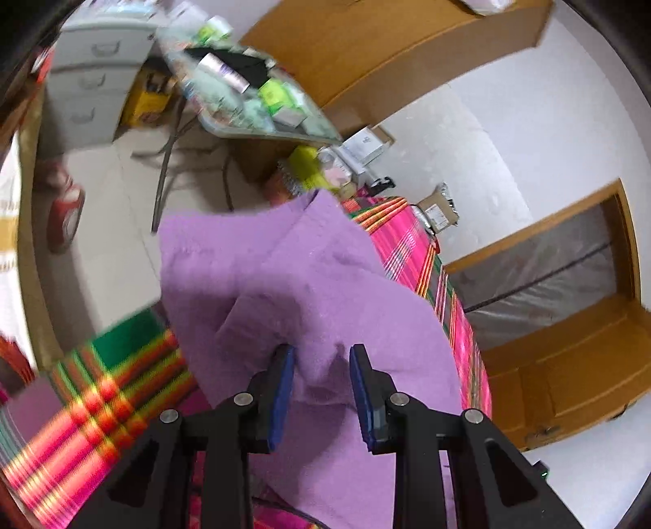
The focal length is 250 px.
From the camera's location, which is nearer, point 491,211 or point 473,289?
point 491,211

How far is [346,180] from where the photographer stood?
119.6 centimetres

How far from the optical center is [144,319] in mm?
98

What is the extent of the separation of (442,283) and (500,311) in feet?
4.643

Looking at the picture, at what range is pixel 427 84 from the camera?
930 mm

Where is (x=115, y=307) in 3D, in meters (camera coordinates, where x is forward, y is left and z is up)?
(0.565, 0.636, -0.067)

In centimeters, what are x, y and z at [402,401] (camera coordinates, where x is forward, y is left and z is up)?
(7.5, -2.7, -3.9)

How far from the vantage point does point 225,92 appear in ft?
1.343

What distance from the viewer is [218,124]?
0.362 metres

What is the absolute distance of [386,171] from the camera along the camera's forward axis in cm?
135.7

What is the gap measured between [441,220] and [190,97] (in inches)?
48.83

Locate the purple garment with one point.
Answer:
[309, 277]

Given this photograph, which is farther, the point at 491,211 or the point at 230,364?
the point at 491,211

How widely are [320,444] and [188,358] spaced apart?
0.090m

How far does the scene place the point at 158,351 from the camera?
9.6cm

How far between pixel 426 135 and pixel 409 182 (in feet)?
1.037

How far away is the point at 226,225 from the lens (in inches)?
6.10

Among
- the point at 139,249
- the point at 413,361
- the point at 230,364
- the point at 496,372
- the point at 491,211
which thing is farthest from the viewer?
the point at 496,372
